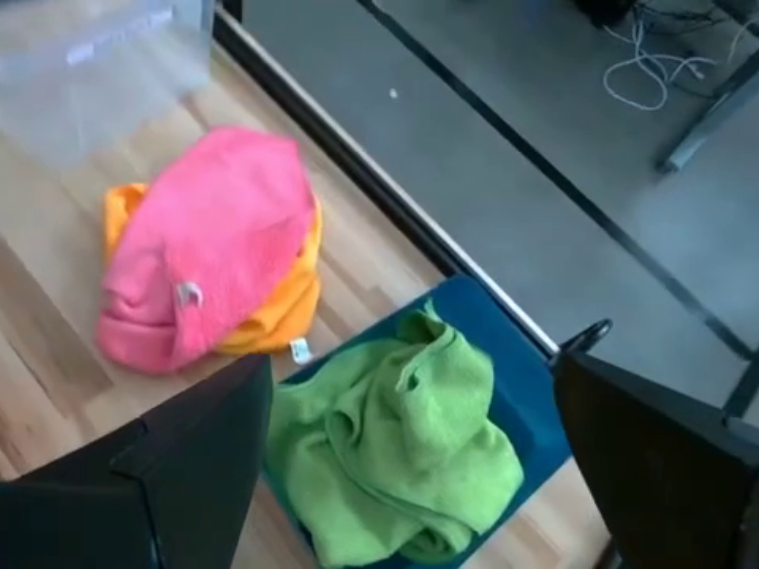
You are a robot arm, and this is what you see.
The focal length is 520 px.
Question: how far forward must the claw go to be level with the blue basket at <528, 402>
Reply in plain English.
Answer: The fingertips would draw level with the blue basket at <528, 402> after a forward move of 32.1 cm.

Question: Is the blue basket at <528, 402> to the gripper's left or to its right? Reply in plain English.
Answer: From the hand's current position, the blue basket at <528, 402> is to the right.

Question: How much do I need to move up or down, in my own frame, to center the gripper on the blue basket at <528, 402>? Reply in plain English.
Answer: Relative to where the jaws point in the wrist view, the blue basket at <528, 402> is 21.7 cm down.

